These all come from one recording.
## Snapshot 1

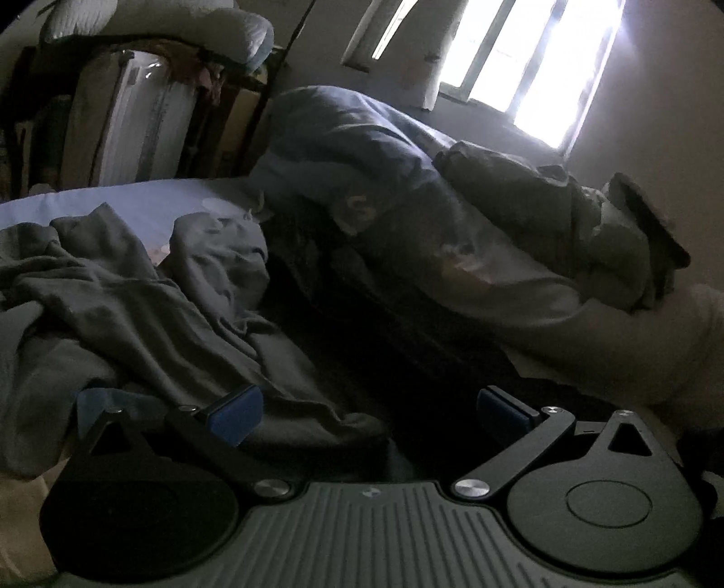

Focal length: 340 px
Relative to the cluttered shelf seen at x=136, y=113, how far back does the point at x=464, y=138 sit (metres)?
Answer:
0.449
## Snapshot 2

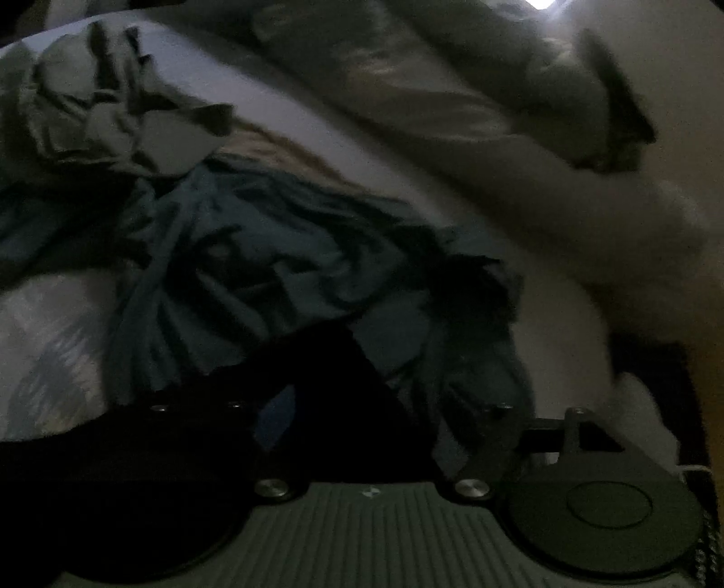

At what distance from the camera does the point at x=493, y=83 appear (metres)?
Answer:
0.493
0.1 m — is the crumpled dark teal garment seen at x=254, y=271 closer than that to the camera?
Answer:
no
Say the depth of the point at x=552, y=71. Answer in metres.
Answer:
0.421
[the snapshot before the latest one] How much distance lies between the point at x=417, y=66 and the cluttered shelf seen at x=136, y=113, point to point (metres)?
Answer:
0.891
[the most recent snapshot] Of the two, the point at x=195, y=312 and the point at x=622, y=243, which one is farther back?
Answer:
point at x=622, y=243
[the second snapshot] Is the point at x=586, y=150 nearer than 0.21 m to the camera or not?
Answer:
no
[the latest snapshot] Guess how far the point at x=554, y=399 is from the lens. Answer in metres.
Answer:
0.375
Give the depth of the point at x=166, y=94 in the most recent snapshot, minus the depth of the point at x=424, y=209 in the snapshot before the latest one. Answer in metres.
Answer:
-0.342
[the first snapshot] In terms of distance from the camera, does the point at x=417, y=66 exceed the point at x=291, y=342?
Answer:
yes
